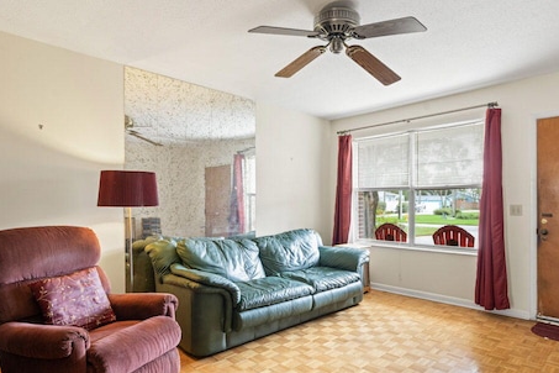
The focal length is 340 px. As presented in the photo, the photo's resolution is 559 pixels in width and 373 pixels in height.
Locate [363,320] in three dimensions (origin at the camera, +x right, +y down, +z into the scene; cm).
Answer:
(89, 140, 349)

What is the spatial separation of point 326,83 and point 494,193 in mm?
2151

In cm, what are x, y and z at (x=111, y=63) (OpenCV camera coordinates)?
(-152, -112, 328)

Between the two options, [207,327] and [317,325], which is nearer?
[207,327]

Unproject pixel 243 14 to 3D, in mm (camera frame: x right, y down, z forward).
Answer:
(-232, -1163, 2373)

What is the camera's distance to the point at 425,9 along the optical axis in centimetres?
223

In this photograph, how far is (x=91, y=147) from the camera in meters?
3.16

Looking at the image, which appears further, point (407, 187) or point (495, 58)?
point (407, 187)

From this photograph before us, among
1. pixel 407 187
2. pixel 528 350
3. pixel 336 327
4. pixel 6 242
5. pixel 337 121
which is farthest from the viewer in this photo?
pixel 337 121

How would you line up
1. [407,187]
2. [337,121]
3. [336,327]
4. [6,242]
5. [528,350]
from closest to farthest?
1. [6,242]
2. [528,350]
3. [336,327]
4. [407,187]
5. [337,121]

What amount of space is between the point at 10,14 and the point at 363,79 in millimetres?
2878

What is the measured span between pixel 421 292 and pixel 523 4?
3281mm

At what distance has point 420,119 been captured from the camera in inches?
169

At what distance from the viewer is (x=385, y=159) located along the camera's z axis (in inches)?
186

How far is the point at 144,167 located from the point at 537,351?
150 inches

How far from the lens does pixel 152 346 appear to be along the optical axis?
6.61 ft

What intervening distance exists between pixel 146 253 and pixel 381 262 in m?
3.03

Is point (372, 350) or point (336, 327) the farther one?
point (336, 327)

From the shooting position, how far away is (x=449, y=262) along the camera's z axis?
3.96m

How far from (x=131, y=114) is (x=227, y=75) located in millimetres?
997

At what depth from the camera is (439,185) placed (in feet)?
13.5

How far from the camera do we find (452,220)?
407 centimetres

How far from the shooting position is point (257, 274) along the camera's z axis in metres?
3.60
